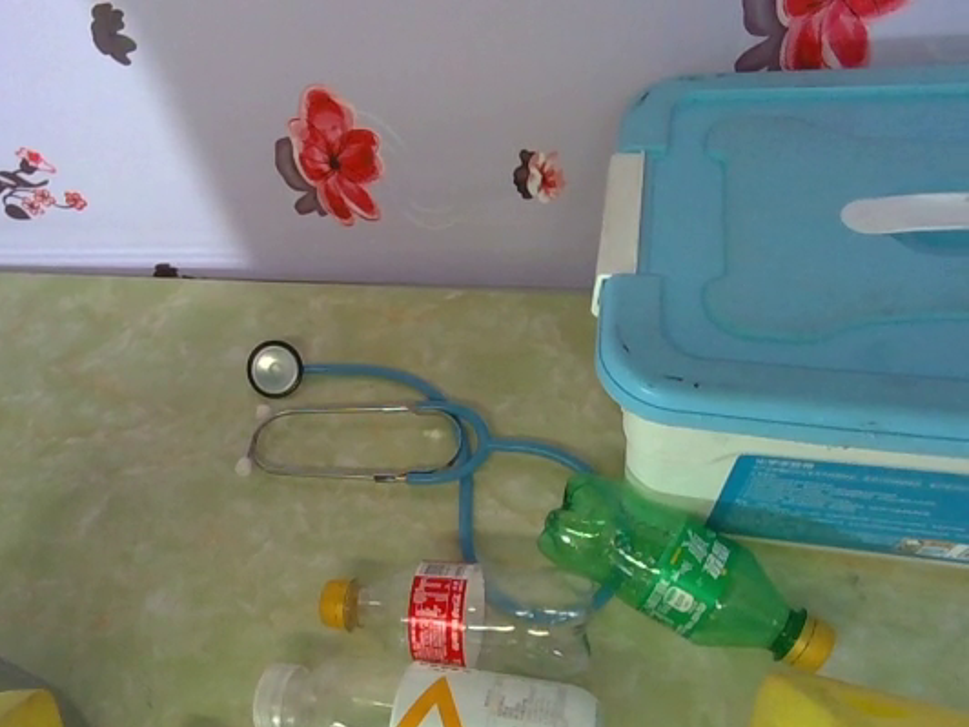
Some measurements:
**Measuring how far the chevron bottle located at (x=441, y=720) is from the green bottle located at (x=678, y=574), with the tape's end hooked on the green bottle located at (x=678, y=574), which way does the tape run across the photo: left or right?**
left

**Which side of centre would the green bottle located at (x=678, y=574) appear on in a copy of this photo wrongly mirrored left-to-right once, right or left?**
left

